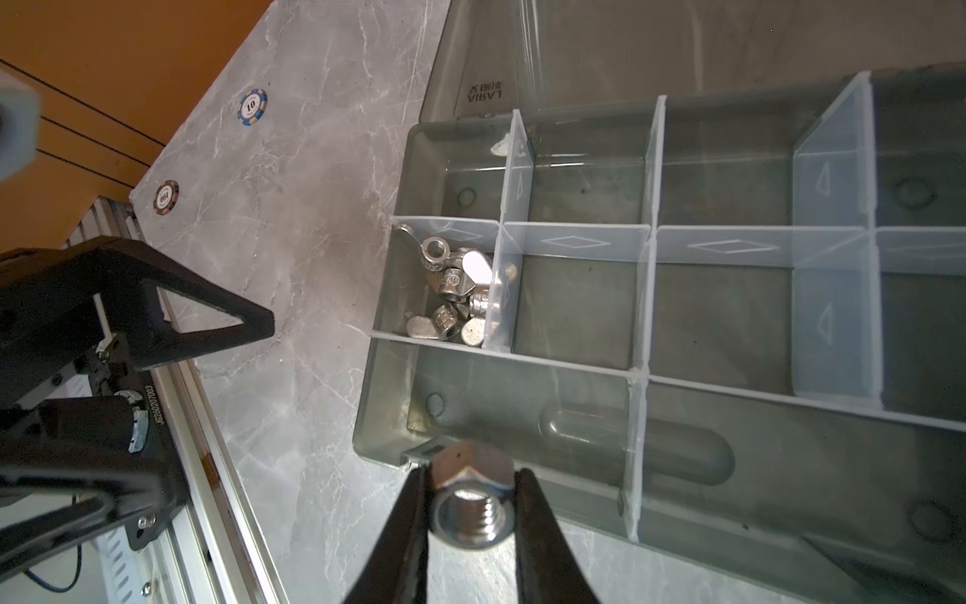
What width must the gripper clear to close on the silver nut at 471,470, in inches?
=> My estimate is 0.8 in.
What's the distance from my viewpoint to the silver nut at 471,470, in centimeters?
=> That's 8.5 cm.
